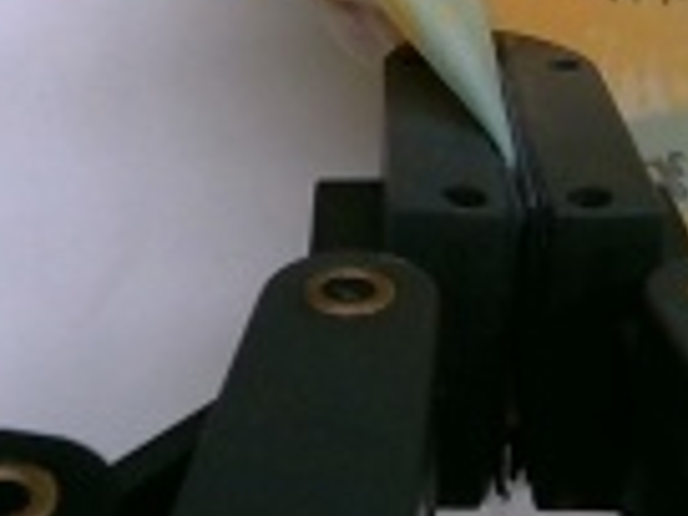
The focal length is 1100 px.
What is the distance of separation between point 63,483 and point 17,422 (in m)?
0.103

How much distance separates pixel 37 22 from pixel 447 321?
13.7 cm

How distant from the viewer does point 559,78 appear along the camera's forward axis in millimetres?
106

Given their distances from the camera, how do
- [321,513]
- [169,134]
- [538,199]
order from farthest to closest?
[169,134] → [538,199] → [321,513]

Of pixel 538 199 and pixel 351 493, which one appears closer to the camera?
pixel 351 493

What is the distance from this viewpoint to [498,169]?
0.300ft

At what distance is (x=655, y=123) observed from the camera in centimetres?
14.2

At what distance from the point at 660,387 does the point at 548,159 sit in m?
0.023

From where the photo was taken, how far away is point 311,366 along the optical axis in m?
0.070

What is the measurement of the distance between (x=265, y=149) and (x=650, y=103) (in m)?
0.071

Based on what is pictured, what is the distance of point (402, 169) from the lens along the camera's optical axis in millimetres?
90

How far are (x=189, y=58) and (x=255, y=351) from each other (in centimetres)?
13.5

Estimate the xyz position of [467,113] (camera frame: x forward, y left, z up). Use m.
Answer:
(0.100, -0.012, 0.013)

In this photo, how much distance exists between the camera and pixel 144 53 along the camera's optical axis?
19.7cm

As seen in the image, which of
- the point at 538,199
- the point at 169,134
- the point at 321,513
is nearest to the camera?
the point at 321,513

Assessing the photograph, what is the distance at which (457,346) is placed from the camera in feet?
0.287

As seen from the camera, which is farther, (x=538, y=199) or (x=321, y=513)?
(x=538, y=199)

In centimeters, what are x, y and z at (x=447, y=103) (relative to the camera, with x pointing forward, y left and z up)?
(10.2, -1.0, 1.5)

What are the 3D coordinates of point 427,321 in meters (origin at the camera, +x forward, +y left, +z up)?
(0.073, -0.006, -0.004)

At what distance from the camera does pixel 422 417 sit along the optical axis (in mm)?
65

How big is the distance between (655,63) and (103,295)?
3.52 inches

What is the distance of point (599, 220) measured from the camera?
0.267 ft
